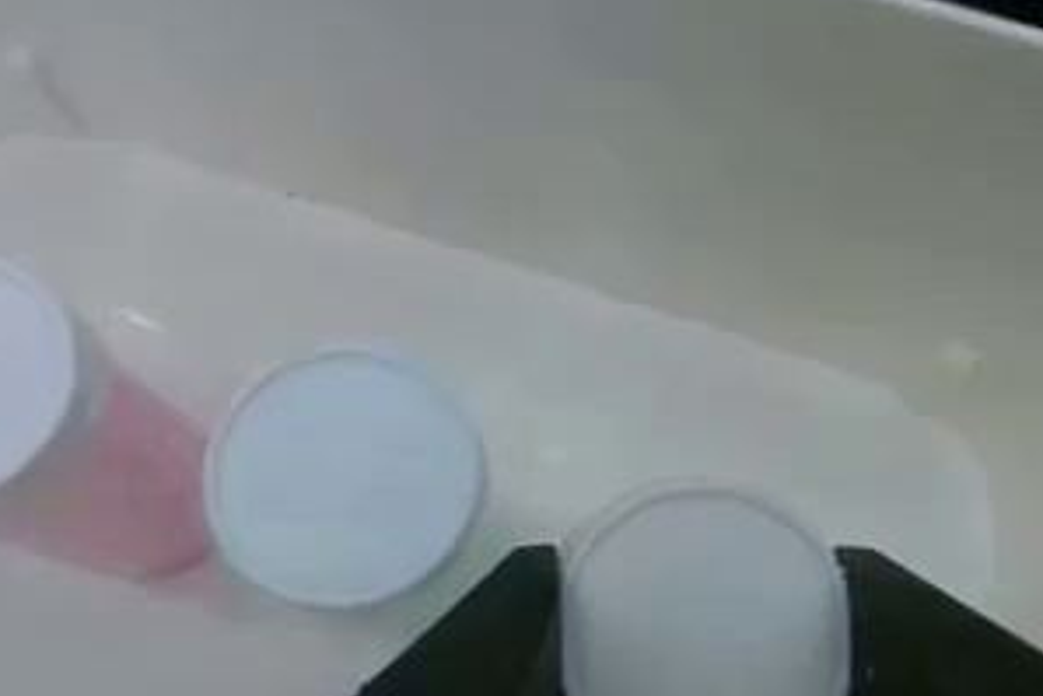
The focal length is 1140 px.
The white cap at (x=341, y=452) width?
0.027 m
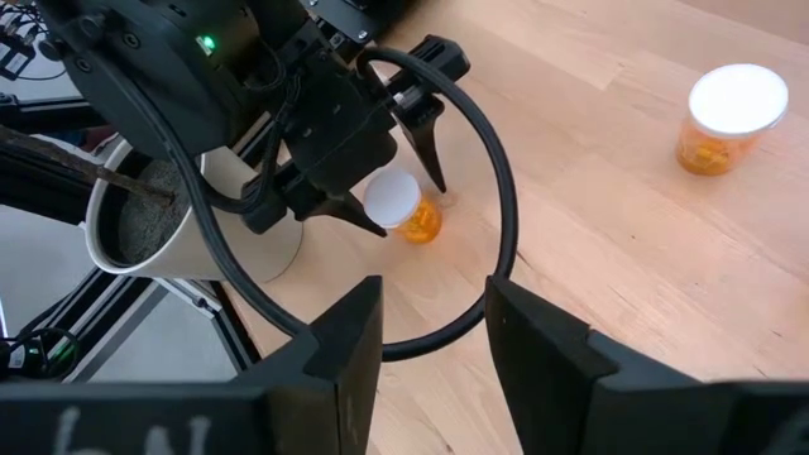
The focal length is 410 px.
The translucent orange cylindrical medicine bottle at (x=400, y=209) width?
0.038 m
